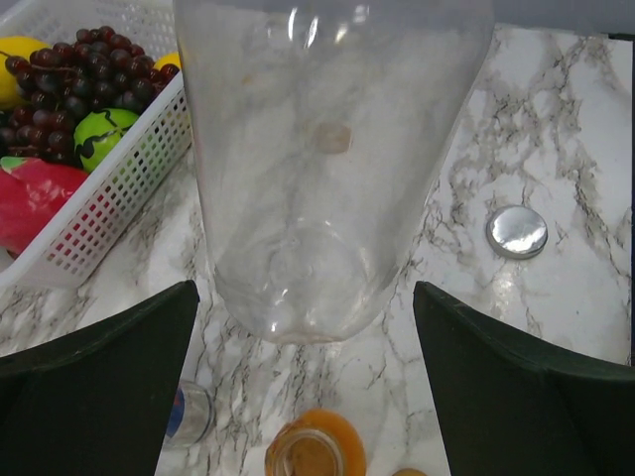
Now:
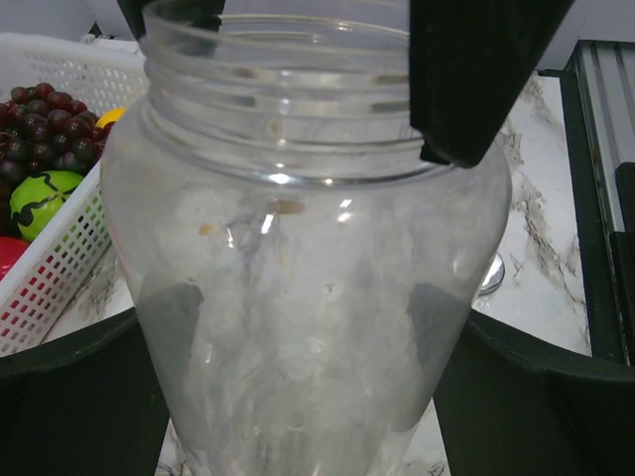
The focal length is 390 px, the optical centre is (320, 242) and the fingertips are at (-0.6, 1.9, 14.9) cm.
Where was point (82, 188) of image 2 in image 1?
[140, 123]
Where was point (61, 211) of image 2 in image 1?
[119, 143]
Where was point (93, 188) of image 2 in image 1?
[150, 125]
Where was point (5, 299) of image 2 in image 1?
[68, 221]
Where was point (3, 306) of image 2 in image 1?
[66, 227]
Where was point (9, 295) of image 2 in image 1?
[72, 217]
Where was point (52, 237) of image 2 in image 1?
[110, 167]
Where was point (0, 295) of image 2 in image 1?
[64, 216]
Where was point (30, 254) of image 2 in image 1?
[90, 182]
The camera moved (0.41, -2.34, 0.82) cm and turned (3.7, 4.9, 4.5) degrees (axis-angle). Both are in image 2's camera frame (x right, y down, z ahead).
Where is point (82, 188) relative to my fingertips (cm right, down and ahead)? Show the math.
Same point in image 1: (140, 123)
Lens distortion: small
Without the rotation = (140, 123) rotated by (-3.7, -4.9, -4.5) degrees = (93, 161)
Disparity in y = 161 − 188 = -27 px
Pixels from centre = 161 − 242 = -81 px
Depth = (focal length × move down − pixels from centre × move ahead) / disparity = (390 × (-2.34) − (-81) × 0.82) / (-27) = (-912.6 − (-66.42)) / (-27) = -846.18 / (-27) = 31.3 cm
Right of the camera ≈ -19.3 cm
Down from the camera ≈ -4.4 cm
From the fingertips = (right, down, depth) − fingertips = (-19.3, -4.4, 31.3) − (-0.6, 1.9, 14.9) = (-18.7, -6.3, 16.4) cm
If I closed now, would that point be between the fingertips? no
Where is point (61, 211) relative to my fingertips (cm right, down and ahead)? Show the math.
Same point in image 1: (119, 143)
Lens distortion: small
Without the rotation = (119, 143) rotated by (-3.7, -4.9, -4.5) degrees = (71, 183)
Disparity in y = 183 − 211 = -28 px
Pixels from centre = 183 − 242 = -59 px
Depth = (focal length × move down − pixels from centre × move ahead) / disparity = (390 × (-2.34) − (-59) × 0.82) / (-28) = (-912.6 − (-48.38)) / (-28) = -864.22 / (-28) = 30.9 cm
Right of the camera ≈ -20.8 cm
Down from the camera ≈ -2.5 cm
From the fingertips = (right, down, depth) − fingertips = (-20.8, -2.5, 30.9) − (-0.6, 1.9, 14.9) = (-20.2, -4.4, 16.0) cm
If I closed now, would that point be between the fingertips? no
